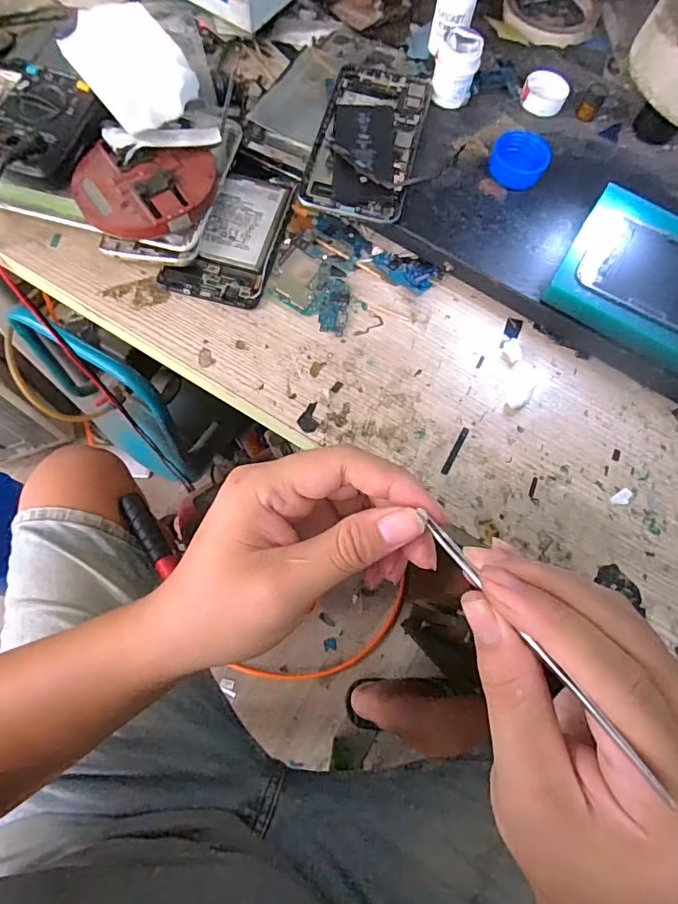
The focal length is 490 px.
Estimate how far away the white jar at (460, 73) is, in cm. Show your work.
Opposite edges: (468, 28), (443, 109)
Actual span parallel to the image plane ≈ 6.5 cm
Apparent span = sqrt((468 - 443)^2 + (109 - 28)^2) = 85 px
Depth = focal length * actual span / apparent span = 490 * 6.5 / 85 = 37.5 cm
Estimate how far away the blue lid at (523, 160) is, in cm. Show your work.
Opposite edges: (488, 161), (551, 161)
Actual span parallel to the image plane ≈ 4.6 cm
Apparent span = 551 - 488 = 63 px
Depth = focal length * actual span / apparent span = 490 * 4.6 / 63 = 35.8 cm
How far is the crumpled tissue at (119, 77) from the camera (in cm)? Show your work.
Opposite edges: (80, 10), (173, 121)
Actual span parallel to the image plane ≈ 10.0 cm
Apparent span = sqrt((173 - 80)^2 + (121 - 10)^2) = 145 px
Depth = focal length * actual span / apparent span = 490 * 10.0 / 145 = 33.8 cm
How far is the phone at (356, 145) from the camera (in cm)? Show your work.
Opposite edges: (383, 69), (345, 218)
Actual span parallel to the image plane ≈ 11.5 cm
Apparent span = sqrt((383 - 345)^2 + (218 - 69)^2) = 154 px
Depth = focal length * actual span / apparent span = 490 * 11.5 / 154 = 36.6 cm
